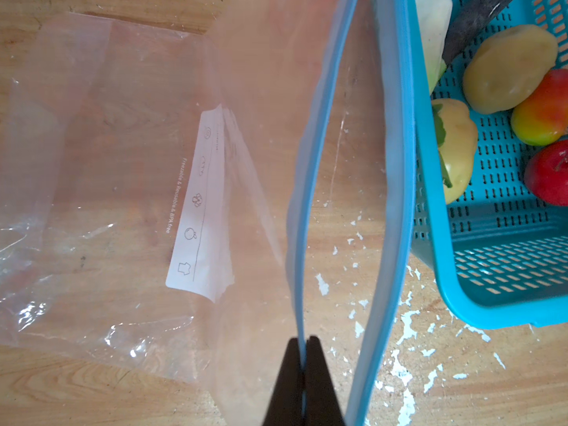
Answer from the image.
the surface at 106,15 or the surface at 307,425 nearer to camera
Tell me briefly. Should be the surface at 307,425.
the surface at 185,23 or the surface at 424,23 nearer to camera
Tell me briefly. Should be the surface at 424,23.
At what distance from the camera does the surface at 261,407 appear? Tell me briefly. It's 247 millimeters away.
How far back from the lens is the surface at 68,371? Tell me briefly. Approximately 238 millimeters.
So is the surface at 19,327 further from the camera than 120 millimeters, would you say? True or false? True.
